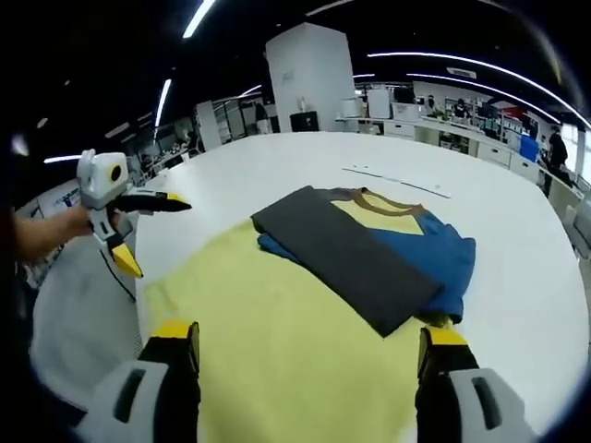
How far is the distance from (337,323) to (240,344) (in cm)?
9.9

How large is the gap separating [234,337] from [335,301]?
114 millimetres

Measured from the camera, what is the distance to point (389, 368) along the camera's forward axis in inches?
5.03

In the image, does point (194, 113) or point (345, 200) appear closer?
point (345, 200)

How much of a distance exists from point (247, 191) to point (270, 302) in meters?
0.352

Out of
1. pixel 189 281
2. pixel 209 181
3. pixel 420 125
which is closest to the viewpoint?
pixel 189 281

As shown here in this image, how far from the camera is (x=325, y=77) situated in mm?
2150

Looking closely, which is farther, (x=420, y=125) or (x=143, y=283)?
(x=420, y=125)

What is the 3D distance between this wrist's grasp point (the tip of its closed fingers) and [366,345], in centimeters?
6.6

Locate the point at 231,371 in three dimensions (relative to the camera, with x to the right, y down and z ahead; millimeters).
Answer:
(-70, 128, 142)

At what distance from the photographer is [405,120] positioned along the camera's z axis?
68.32 inches

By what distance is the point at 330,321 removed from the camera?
177mm

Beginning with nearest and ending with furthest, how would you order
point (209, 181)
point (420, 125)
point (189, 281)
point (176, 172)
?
point (189, 281), point (209, 181), point (176, 172), point (420, 125)

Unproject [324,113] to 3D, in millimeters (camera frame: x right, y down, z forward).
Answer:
(274, -1784, 2398)

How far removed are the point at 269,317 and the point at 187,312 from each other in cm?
11.2

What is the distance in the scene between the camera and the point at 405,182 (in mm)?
407

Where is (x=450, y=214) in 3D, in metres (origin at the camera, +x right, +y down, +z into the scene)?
(0.268, -0.041, 0.288)

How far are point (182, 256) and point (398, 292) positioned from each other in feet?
1.119

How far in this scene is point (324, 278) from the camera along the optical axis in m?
0.219

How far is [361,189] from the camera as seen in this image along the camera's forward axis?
376 mm

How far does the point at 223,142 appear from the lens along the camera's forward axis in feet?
17.237

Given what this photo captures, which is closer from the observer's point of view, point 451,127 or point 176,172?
point 176,172

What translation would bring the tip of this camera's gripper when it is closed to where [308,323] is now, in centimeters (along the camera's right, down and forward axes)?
(-0.8, 3.0, 5.1)

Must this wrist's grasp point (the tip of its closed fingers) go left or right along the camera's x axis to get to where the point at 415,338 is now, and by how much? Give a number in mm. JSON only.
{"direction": "right", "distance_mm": 91}

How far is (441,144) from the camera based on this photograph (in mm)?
3313

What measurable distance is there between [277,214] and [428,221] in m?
0.256

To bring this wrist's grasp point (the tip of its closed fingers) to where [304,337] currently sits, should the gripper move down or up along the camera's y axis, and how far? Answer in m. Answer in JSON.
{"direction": "down", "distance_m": 0.040}
